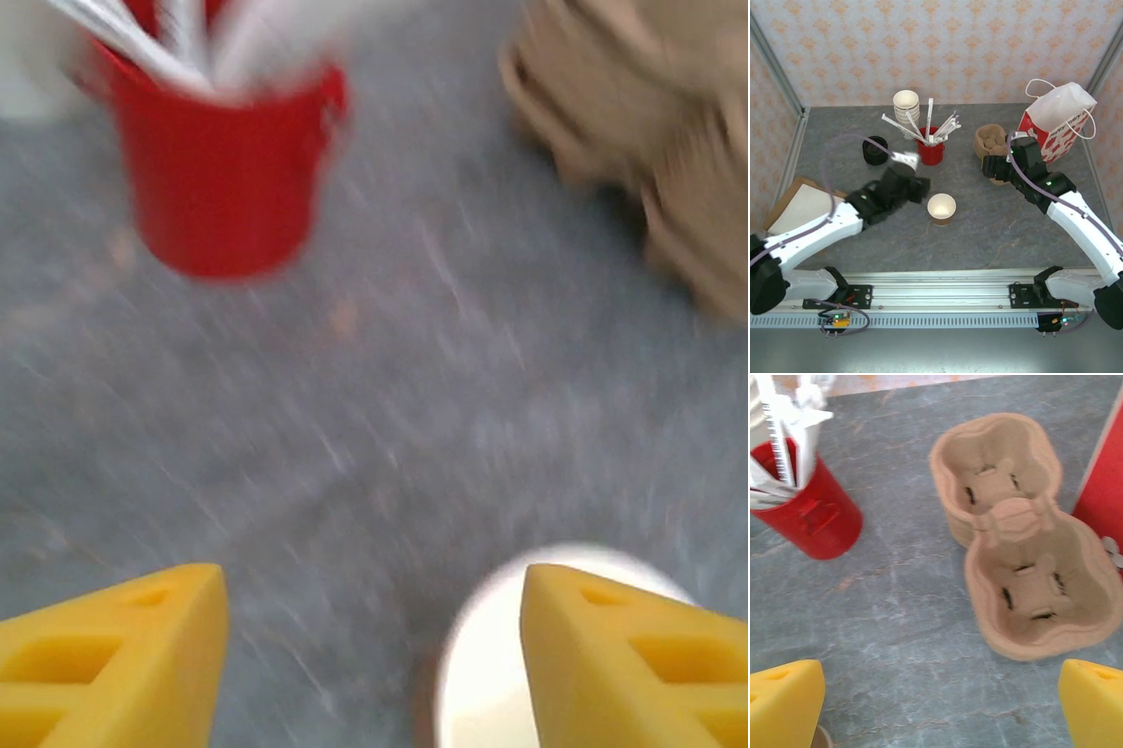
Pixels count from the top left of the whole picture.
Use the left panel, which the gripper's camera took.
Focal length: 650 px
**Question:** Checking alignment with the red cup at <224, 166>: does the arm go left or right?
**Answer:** left

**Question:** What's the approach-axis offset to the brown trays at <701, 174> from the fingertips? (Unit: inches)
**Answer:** 8.9 inches

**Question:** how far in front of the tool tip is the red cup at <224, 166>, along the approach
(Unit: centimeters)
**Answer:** 18.1 centimeters

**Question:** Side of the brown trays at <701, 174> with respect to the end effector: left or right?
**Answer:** right

